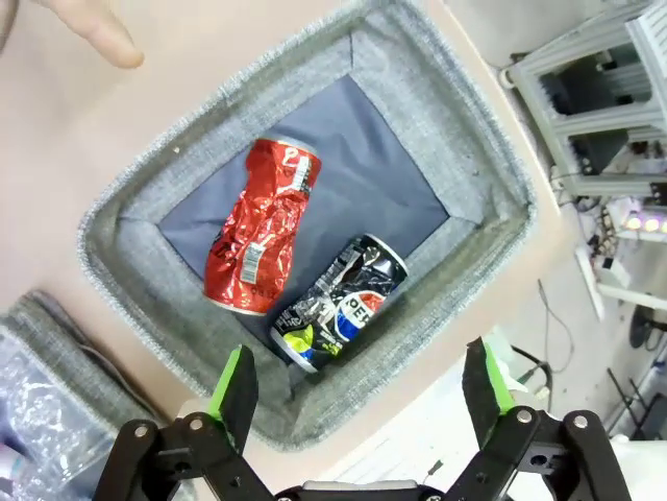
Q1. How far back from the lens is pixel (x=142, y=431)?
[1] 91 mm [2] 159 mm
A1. [1] 91 mm

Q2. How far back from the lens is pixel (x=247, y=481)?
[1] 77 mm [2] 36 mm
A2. [1] 77 mm

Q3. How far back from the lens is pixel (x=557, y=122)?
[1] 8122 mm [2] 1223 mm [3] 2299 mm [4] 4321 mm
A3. [2] 1223 mm

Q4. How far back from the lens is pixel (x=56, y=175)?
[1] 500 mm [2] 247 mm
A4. [2] 247 mm

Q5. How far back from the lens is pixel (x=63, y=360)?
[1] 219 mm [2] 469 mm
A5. [1] 219 mm

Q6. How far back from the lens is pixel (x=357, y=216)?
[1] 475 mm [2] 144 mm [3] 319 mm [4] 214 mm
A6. [3] 319 mm

